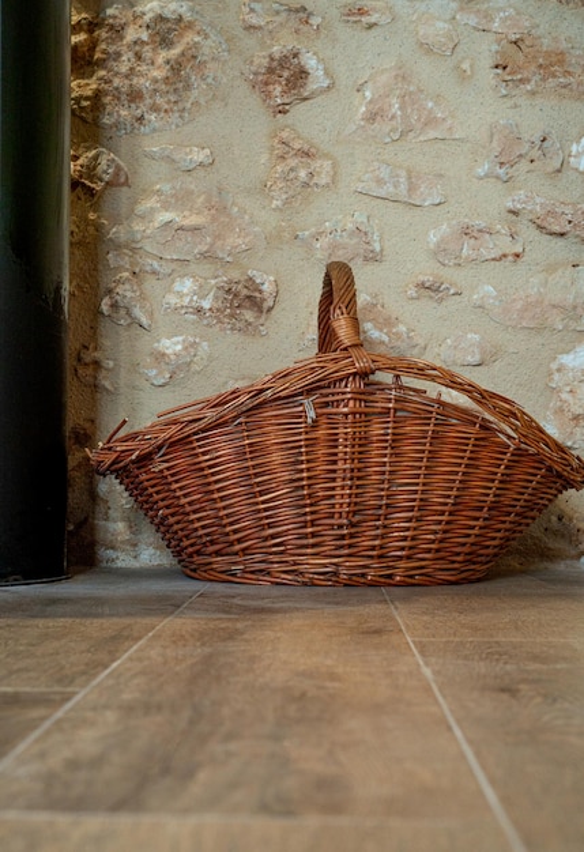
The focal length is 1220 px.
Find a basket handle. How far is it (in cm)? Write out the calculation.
Location: (342, 317)
Opposite edges: (331, 261), (360, 374)
Size in pixels = sqrt((360 - 331)**2 + (374 - 261)**2) = 117 px
True size ~ 13.6 cm
Distance = focal length * true size / size in pixels = 1220 * 13.6 / 117 = 141.8 cm
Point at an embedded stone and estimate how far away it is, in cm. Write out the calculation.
Location: (188, 225)
Opposite edges: (116, 226), (259, 229)
Size in pixels = sqrt((259 - 116)**2 + (229 - 226)**2) = 143 px
True size ~ 19.6 cm
Distance = focal length * true size / size in pixels = 1220 * 19.6 / 143 = 167.2 cm
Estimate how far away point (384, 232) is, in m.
1.68
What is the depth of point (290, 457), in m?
1.37
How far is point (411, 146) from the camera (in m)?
1.70
